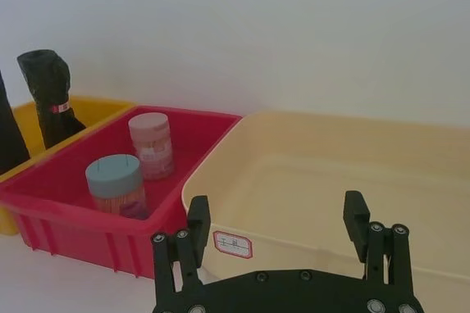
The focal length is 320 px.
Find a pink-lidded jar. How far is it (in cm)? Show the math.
Pixel: (150, 126)
Edge pixels: (146, 113), (159, 178)
Apparent span = √((159 − 146)² + (178 − 113)²) = 66 px
True span ≈ 8.8 cm
Distance = focal length × true span ÷ apparent span = 320 × 8.8 ÷ 66 = 42.7 cm
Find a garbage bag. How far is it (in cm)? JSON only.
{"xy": [46, 72], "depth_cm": 40.6}
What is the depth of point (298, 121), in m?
0.456
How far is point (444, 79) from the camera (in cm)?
39.0
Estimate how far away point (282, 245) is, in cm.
22.7
